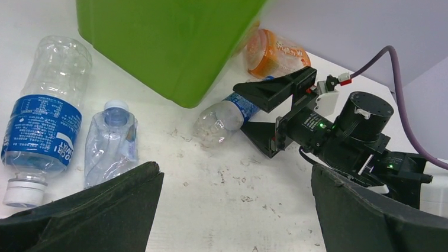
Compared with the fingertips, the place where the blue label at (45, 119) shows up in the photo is higher.
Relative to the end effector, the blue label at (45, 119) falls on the left.
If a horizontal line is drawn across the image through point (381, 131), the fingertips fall below it.
